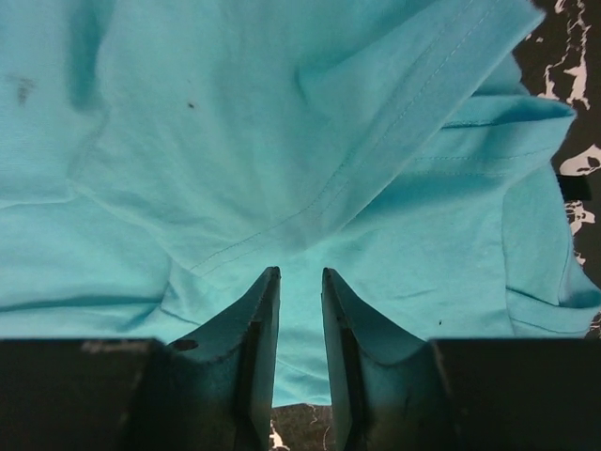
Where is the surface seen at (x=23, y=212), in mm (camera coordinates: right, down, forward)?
(-129, -8, 167)

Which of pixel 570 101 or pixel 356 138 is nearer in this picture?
pixel 356 138

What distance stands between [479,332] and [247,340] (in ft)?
0.580

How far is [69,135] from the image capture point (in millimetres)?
148

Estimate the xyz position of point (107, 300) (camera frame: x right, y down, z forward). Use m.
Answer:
(-0.102, 0.036, 0.189)

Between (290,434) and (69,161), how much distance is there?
21.5cm

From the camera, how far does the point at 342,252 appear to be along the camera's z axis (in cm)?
18.2

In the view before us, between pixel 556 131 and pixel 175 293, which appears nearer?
pixel 556 131

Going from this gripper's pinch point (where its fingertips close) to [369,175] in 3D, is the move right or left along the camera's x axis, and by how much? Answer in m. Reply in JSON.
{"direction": "right", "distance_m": 0.027}

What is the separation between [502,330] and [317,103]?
0.166m

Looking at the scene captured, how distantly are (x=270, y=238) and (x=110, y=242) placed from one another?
0.079 metres

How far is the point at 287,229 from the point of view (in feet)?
0.539

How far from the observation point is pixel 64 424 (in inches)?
1.16

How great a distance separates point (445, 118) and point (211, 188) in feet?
0.312

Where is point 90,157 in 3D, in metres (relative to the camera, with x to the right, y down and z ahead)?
(-0.087, -0.029, 0.149)

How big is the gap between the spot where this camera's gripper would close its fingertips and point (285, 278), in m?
0.040

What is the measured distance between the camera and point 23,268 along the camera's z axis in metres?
0.179

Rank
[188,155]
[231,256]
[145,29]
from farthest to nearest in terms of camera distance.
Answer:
[231,256] > [188,155] > [145,29]

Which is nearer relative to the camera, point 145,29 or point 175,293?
point 145,29

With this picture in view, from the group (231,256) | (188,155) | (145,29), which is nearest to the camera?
(145,29)

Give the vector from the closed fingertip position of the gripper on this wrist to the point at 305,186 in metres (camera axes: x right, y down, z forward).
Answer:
(0.002, -0.037, 0.006)

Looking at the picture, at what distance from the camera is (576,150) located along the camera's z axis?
0.174m

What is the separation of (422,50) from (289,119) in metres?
0.054

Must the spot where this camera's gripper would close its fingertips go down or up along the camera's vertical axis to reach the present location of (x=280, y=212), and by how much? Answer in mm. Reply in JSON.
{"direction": "up", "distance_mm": 27}

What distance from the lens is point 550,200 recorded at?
16.3cm

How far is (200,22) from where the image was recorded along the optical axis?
4.79 inches

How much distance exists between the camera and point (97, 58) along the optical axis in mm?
131
